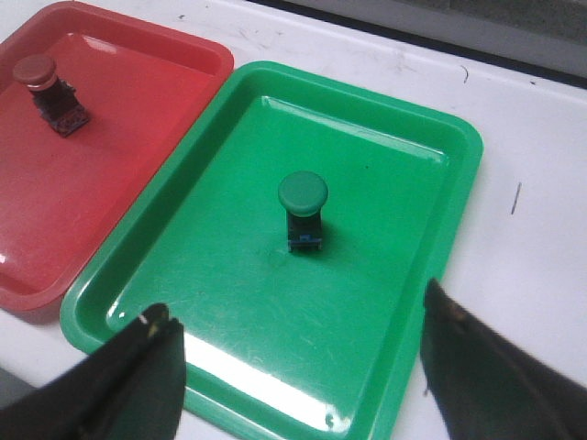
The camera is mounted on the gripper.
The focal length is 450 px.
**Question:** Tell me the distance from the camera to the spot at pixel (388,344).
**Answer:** 34.4cm

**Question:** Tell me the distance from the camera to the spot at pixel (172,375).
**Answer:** 10.8cm

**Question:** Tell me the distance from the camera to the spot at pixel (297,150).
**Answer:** 45.3cm

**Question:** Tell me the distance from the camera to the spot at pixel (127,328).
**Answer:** 9.7cm

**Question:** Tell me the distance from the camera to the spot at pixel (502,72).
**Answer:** 50.1cm

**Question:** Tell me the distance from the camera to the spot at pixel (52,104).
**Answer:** 43.9cm

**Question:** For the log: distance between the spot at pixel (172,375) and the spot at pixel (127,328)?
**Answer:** 1.9cm

